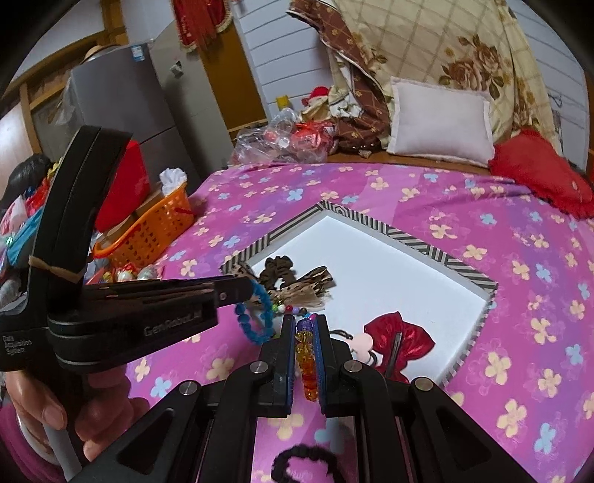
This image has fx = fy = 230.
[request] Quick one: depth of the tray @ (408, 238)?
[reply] 29.1 cm.
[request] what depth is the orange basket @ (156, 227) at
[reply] 49.9 cm.
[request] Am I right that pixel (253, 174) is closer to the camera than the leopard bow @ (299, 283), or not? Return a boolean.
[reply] False
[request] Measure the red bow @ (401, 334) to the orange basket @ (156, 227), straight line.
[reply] 57.5 cm.
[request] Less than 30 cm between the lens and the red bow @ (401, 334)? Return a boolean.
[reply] True
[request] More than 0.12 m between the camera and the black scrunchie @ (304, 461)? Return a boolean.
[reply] True
